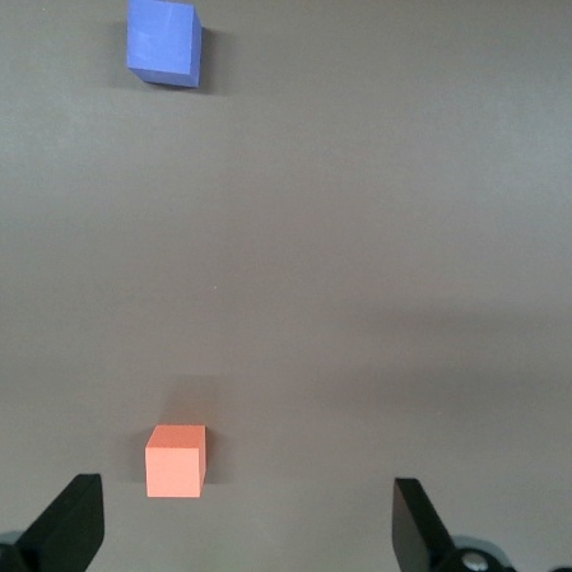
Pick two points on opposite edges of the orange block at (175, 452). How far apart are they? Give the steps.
Real span ≈ 8.0 cm
Opposite edges: (175, 426), (175, 496)
Apparent span = 496 - 426 = 70 px
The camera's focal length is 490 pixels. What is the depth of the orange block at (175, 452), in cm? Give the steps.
Distance from the camera = focal length × real span / apparent span = 490 × 8.0 / 70 = 56.0 cm
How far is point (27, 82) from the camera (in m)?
0.512
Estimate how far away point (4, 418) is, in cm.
59.5
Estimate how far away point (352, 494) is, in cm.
63.8
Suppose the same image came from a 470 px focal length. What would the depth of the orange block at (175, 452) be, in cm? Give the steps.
Distance from the camera = focal length × real span / apparent span = 470 × 8.0 / 70 = 53.7 cm
